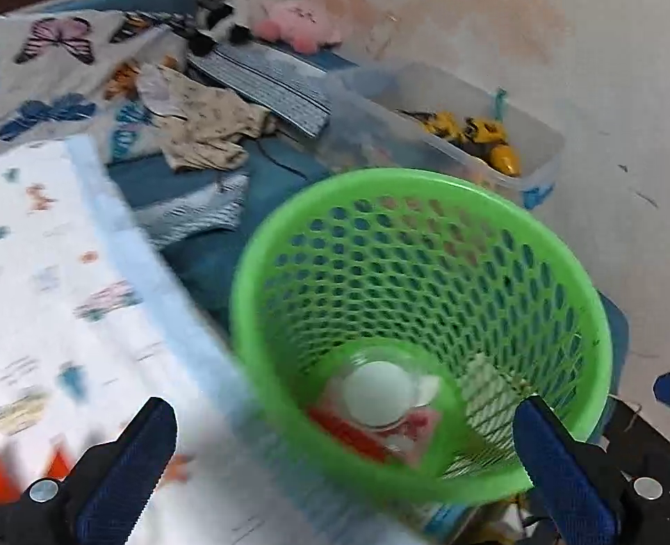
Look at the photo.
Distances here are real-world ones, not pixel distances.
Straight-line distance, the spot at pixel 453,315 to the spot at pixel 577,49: 615 millimetres.
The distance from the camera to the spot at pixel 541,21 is 663 millimetres.
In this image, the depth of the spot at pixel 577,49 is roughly 640 millimetres.
